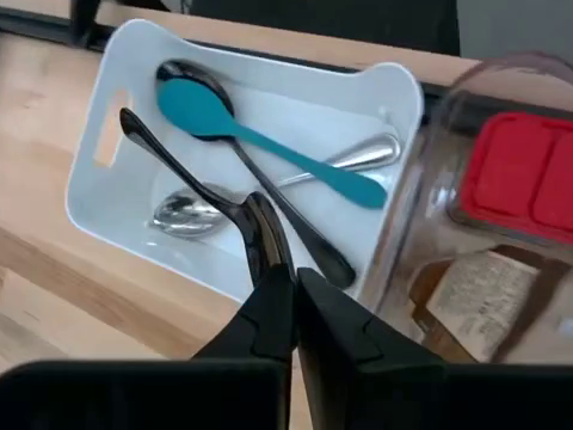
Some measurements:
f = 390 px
Determine whether the red lid at <552, 179> is positioned farther from the camera than the point at <153, 110>. Return a boolean.
False

How far is the metal spoon at <193, 215> from me, looking through this camera? (Unit: mm)
Measured from the camera, the metal spoon at <193, 215> is 294 millimeters away.

Can you tell how far the point at <337, 399> is from the camera? (Unit: mm)
In camera coordinates, the point at <337, 399> has a depth of 67 millimeters.

Now determine: the point at <191, 110> or the point at <492, 169>, which is farther from the camera?
Between the point at <191, 110> and the point at <492, 169>, the one lying at greater depth is the point at <191, 110>.

